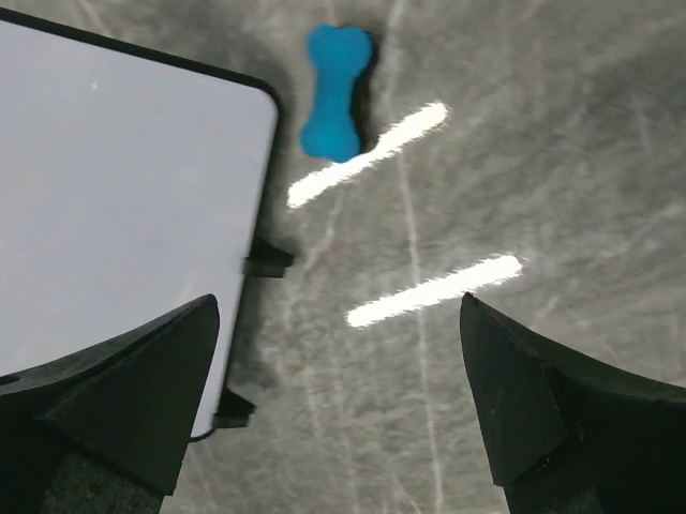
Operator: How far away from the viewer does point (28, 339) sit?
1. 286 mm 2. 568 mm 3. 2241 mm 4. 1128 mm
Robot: 1
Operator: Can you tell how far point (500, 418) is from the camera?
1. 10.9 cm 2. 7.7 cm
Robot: 1
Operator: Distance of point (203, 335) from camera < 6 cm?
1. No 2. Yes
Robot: 1
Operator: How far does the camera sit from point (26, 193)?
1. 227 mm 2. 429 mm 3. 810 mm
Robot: 1
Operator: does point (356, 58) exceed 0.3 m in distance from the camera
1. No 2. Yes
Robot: 1
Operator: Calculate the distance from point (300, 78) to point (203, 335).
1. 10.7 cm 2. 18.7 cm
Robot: 2
